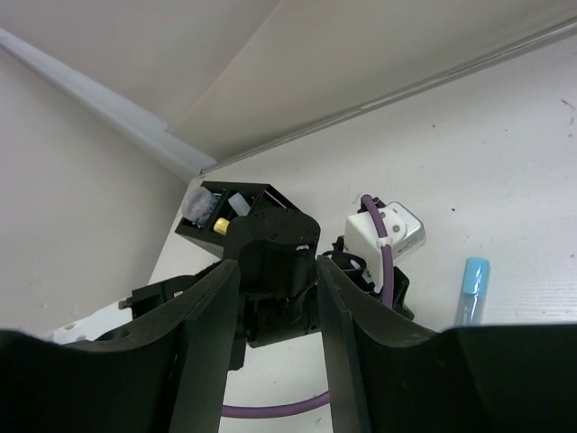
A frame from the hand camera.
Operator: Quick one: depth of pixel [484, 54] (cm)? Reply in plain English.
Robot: Around 56.4 centimetres.
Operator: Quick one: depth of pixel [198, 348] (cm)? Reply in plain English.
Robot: Around 8.3 centimetres.
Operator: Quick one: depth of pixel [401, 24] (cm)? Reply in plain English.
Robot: Around 55.7 centimetres.
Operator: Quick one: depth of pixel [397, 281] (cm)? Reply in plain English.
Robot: Around 32.3 centimetres.
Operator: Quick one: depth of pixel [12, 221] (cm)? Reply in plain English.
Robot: Around 72.4 centimetres.
